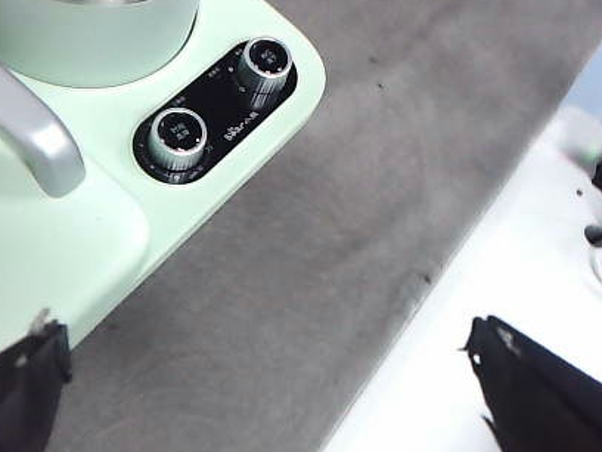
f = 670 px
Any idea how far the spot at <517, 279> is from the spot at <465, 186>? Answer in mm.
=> about 80 millimeters
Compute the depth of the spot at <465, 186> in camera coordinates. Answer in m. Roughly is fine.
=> about 0.53 meters
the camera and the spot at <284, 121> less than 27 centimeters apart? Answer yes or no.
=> no
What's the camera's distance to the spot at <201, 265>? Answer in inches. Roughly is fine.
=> about 17 inches
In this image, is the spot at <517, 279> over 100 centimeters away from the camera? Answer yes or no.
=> no
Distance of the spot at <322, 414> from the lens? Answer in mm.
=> about 432 millimeters
